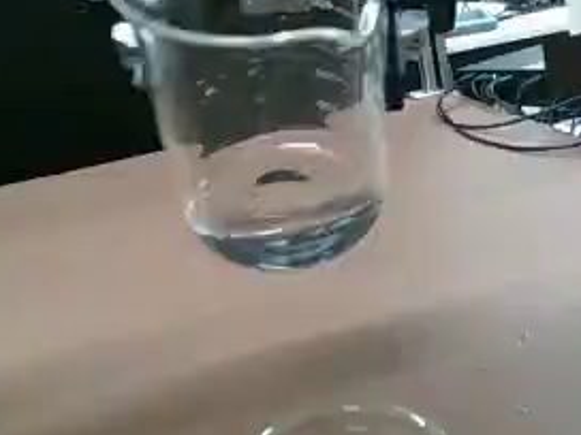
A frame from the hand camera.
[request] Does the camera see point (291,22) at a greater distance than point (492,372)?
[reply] no
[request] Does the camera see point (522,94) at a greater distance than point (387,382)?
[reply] yes
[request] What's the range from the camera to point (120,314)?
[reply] Its depth is about 0.681 metres.
